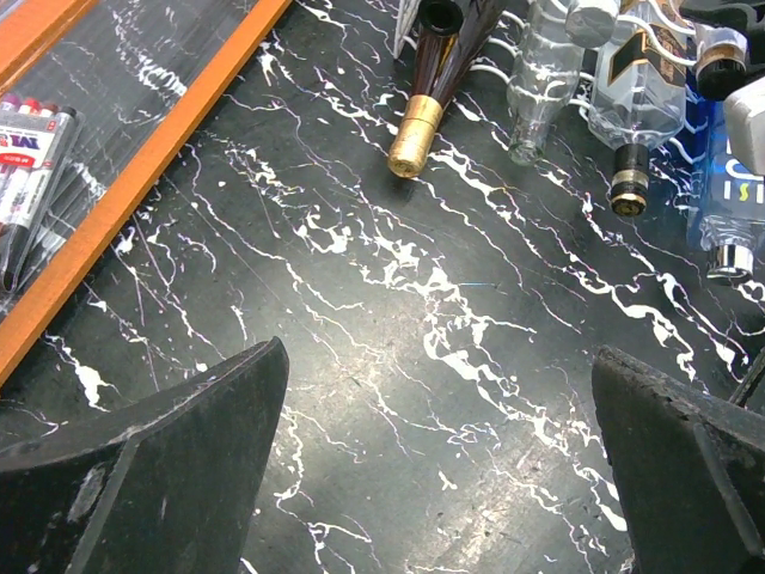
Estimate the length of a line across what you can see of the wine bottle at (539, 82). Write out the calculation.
Physical size ≈ 5.6 cm
Endpoints: (512, 74), (574, 92)
Apparent size = √((574 − 512)² + (92 − 74)²) = 65 px
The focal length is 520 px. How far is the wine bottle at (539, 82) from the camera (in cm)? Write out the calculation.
Distance from the camera = focal length × physical size ÷ apparent size = 520 × 5.6 ÷ 65 = 44.8 cm
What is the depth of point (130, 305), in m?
0.355
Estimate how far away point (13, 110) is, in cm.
35.7
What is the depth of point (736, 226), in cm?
41.4
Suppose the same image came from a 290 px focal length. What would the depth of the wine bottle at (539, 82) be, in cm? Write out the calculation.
Distance from the camera = focal length × physical size ÷ apparent size = 290 × 5.6 ÷ 65 = 25.0 cm
